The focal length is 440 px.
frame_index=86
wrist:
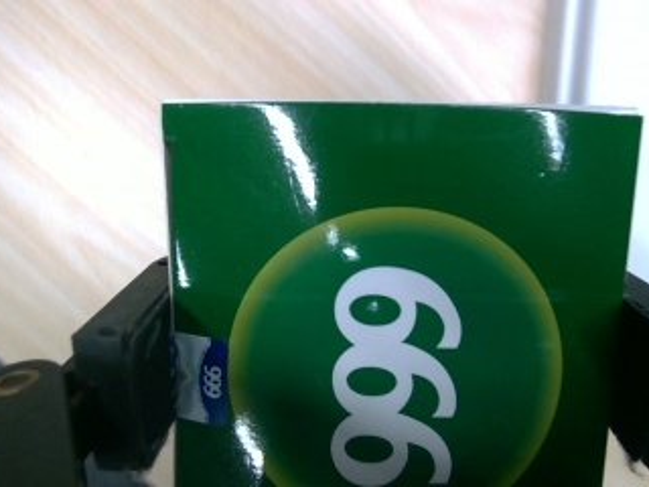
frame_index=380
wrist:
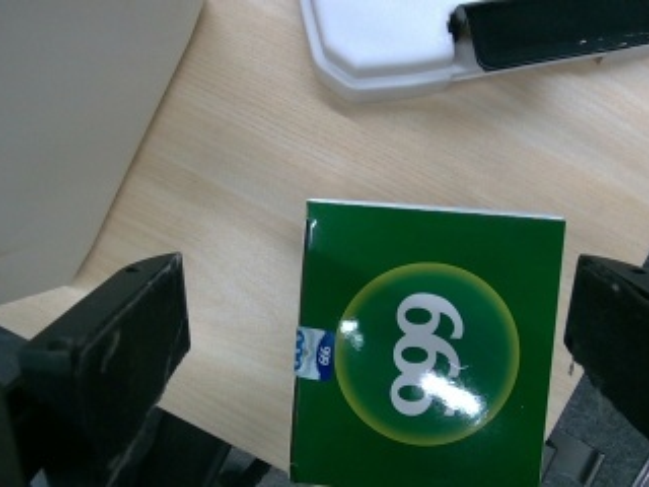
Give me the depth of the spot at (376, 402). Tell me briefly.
It's about 13.0 centimeters away.
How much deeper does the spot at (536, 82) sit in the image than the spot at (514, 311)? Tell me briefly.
7.1 centimeters, approximately.
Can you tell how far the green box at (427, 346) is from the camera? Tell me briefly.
12.8 centimeters or so.
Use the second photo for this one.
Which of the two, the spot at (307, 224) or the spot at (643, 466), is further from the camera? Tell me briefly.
That would be the spot at (643, 466).
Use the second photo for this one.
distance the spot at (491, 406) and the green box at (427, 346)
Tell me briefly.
Close to 2.7 centimeters.
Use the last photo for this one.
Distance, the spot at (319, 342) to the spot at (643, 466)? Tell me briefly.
Best guess: 102.4 centimeters.
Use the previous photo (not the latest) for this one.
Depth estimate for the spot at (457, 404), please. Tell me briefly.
It's about 6.6 centimeters away.
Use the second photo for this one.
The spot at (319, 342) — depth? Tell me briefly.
13.0 centimeters from the camera.
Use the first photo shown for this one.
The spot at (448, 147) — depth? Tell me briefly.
Approximately 6.0 centimeters.
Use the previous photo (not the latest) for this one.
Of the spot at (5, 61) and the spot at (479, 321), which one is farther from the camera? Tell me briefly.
That would be the spot at (5, 61).
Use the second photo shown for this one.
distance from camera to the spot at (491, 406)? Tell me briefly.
12.8 centimeters or so.
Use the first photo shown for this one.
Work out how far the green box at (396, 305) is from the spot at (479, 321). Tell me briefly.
About 1.3 centimeters, straight-line.
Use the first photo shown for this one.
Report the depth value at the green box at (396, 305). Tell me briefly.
About 6.4 centimeters from the camera.
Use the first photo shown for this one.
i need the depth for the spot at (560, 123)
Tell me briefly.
I'd estimate 5.9 centimeters.
